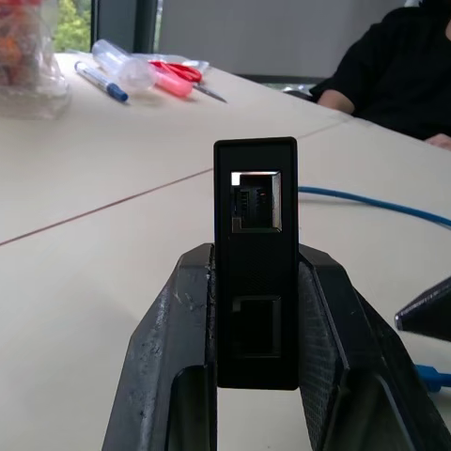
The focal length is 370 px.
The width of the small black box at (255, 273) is 18mm.
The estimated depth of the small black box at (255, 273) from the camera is 80mm.
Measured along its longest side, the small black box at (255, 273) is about 55mm.
